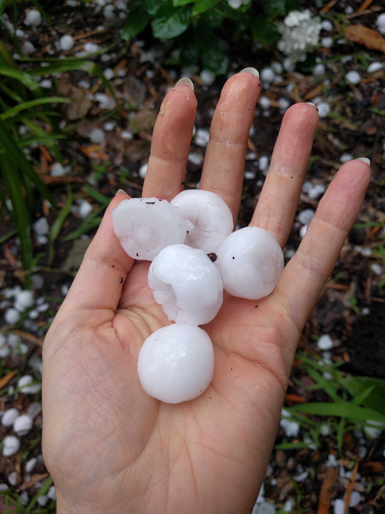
[request] will need to grip the large hailstone at column 148, row 226, how wide is it
[cm] Number only.
[reply] 2.9
[request] Range to the large hailstone at column 148, row 226? [cm] Number only.
[reply] 21.0
